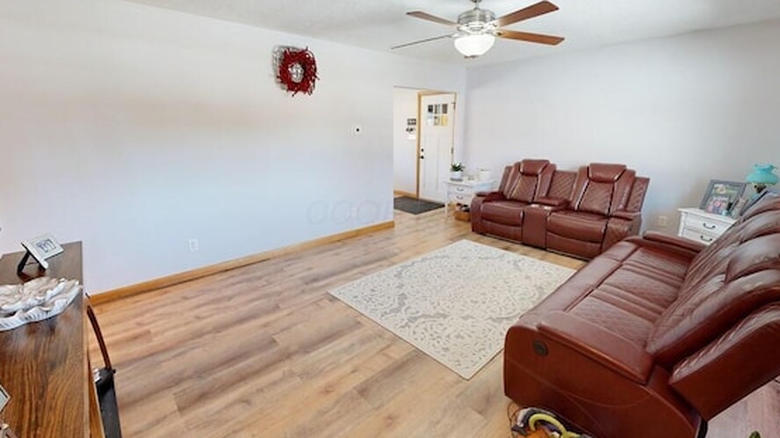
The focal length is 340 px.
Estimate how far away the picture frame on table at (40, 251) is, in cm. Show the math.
Opposite edges: (22, 242), (48, 268)
True size ≈ 17.7 cm
Size in pixels = √((48 - 22)² + (268 - 242)²) = 37 px
Depth = focal length × true size / size in pixels = 340 × 17.7 / 37 = 162.6 cm
